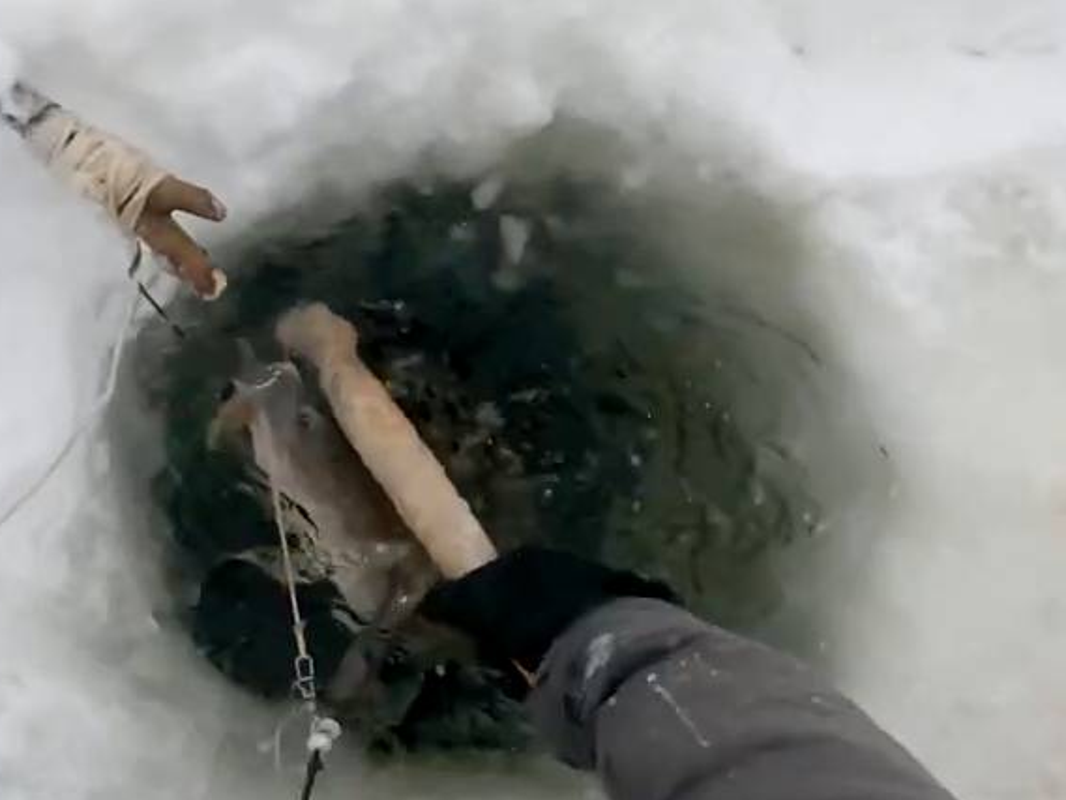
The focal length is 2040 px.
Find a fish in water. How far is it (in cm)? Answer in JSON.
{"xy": [328, 508], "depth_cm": 158.1}
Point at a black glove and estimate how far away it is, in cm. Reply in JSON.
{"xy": [531, 604], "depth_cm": 134.6}
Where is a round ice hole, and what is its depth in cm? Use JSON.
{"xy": [525, 422], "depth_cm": 170.5}
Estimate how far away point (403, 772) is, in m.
1.633
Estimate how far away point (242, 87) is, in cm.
152.4
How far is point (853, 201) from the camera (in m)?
1.610
